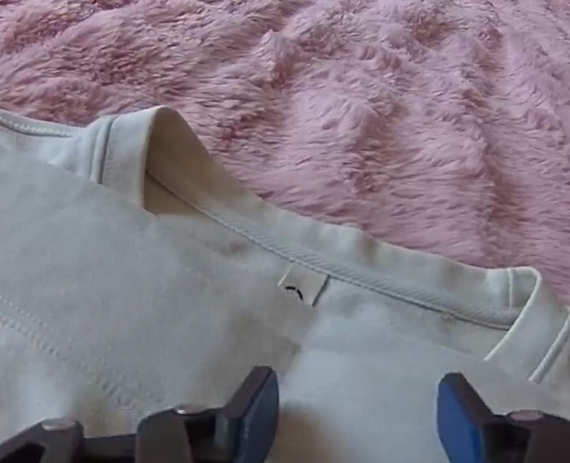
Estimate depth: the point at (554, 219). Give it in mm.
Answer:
277 mm
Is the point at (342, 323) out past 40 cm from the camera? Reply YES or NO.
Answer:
NO
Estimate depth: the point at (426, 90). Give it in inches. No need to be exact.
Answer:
15 in
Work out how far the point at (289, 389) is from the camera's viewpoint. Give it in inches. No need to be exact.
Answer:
6 in
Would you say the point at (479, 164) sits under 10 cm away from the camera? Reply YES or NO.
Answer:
NO
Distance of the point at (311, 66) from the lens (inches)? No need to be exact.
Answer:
14 in
